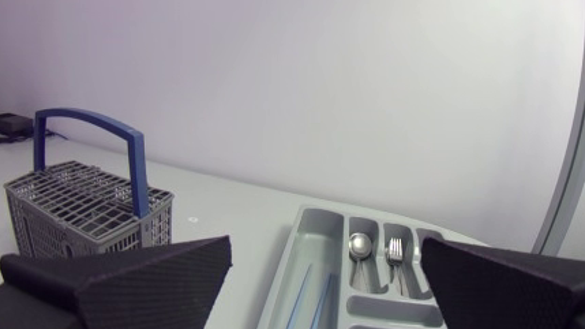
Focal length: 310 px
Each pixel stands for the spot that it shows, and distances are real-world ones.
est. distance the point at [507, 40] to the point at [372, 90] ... 42.1 centimetres
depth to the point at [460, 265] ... 6.9 centimetres
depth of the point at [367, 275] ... 47.5 centimetres
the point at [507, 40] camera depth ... 64.6 centimetres
